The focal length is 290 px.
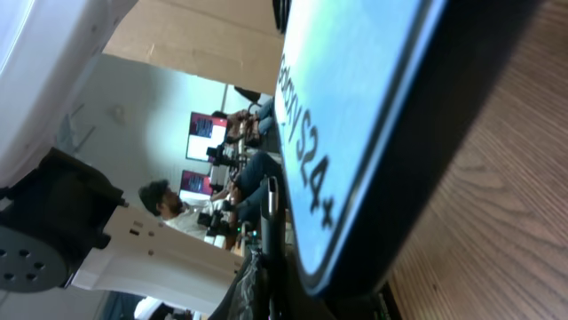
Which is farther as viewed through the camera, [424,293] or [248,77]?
[248,77]

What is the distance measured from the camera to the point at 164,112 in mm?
4187

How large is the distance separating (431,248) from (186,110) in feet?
13.790

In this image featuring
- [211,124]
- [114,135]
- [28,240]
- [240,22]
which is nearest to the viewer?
[28,240]

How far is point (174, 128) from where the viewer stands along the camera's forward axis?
13.835 feet

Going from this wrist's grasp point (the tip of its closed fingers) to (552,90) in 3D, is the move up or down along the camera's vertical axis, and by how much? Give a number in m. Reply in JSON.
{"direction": "up", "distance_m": 0.093}

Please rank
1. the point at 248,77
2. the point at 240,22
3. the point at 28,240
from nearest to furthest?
1. the point at 28,240
2. the point at 240,22
3. the point at 248,77

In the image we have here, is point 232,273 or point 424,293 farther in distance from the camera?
point 424,293

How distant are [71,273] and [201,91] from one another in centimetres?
415.4

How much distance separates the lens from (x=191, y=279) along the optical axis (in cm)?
26.6

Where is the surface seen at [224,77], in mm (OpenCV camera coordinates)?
(-160, -225, 799)

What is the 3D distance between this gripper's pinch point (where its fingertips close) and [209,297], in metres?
0.213

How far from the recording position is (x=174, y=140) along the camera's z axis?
4.250m

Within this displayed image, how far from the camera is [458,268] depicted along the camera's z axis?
29.6 cm

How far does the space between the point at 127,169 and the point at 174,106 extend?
1252mm

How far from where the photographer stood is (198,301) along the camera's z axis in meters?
0.270

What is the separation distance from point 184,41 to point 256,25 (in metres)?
0.201

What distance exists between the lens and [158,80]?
13.475 feet

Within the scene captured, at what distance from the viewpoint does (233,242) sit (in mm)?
1992

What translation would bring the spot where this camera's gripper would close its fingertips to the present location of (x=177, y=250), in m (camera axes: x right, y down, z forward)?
(-0.097, 0.051, 0.175)

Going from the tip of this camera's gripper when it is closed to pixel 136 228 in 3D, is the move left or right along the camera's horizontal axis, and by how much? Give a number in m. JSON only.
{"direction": "left", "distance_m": 0.131}

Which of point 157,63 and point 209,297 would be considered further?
point 157,63

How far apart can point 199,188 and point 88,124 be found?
6.981 feet

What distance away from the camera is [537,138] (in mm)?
246

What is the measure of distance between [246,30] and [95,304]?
5.093 meters

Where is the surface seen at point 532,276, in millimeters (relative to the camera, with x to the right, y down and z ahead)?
(203, 94, 230)

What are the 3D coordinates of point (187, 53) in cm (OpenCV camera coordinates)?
(-25.5, -28.5, 77.7)
